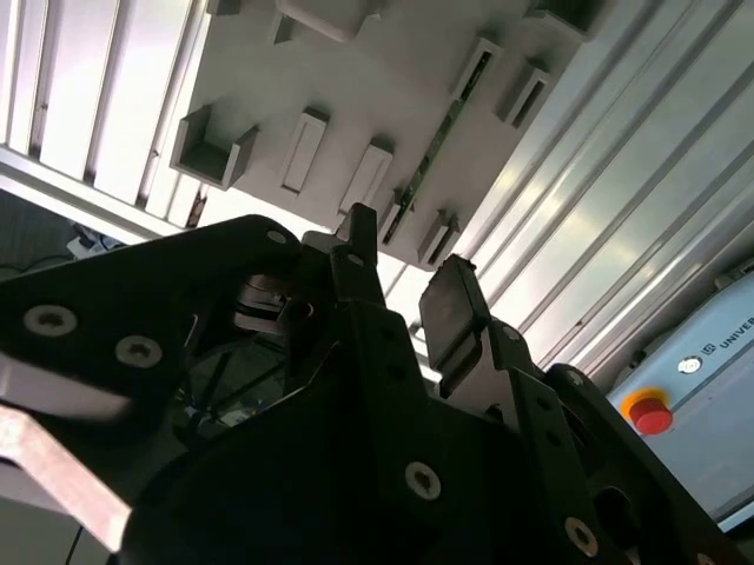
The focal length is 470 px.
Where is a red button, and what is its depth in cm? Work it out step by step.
Pixel: (650, 414)
Endpoints: (638, 401), (663, 431)
Apparent span = sqrt((663 - 638)^2 + (431 - 401)^2) = 39 px
Actual span ≈ 3.0 cm
Distance from the camera = focal length * actual span / apparent span = 470 * 3.0 / 39 = 36.2 cm
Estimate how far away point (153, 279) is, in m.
0.08
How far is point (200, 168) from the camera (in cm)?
29.3
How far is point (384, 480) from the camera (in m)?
0.06
